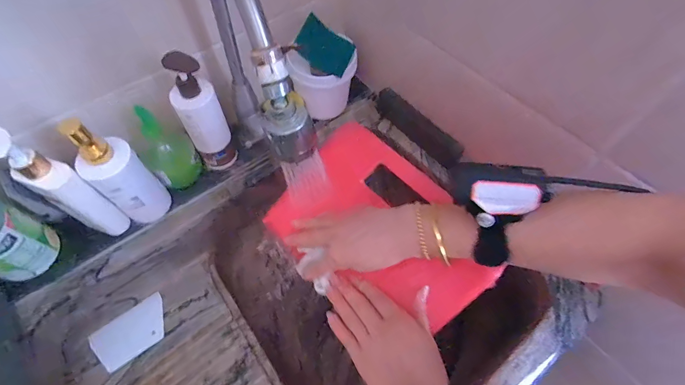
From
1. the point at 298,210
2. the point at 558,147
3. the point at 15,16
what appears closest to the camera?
the point at 298,210

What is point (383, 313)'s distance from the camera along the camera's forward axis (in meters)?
0.36

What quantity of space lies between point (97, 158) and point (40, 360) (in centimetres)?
34.3

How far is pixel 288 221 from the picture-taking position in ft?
1.43

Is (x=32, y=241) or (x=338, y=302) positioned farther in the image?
(x=32, y=241)

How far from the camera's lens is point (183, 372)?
1.732ft

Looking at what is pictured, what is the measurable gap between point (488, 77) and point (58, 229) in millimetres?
705

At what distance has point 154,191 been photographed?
0.56 meters

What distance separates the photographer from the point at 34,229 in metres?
0.45

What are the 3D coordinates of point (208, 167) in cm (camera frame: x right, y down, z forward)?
(-24.9, -4.7, 60.7)

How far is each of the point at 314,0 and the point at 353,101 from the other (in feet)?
0.69

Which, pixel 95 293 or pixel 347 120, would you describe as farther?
pixel 347 120

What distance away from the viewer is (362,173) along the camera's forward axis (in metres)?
0.44

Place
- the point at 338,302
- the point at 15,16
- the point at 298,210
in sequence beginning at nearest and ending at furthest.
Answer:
the point at 338,302, the point at 298,210, the point at 15,16

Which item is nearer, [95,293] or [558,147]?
[558,147]

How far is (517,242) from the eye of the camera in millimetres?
294

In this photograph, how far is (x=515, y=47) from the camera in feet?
1.57

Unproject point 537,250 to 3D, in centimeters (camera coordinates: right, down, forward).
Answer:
(16.4, 4.9, 29.1)

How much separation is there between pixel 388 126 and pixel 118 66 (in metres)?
0.55

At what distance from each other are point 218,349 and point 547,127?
0.60 metres

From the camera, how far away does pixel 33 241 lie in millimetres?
444

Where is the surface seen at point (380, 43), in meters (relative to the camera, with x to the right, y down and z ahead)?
(0.071, -0.287, 0.642)

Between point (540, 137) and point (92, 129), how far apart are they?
0.75 m
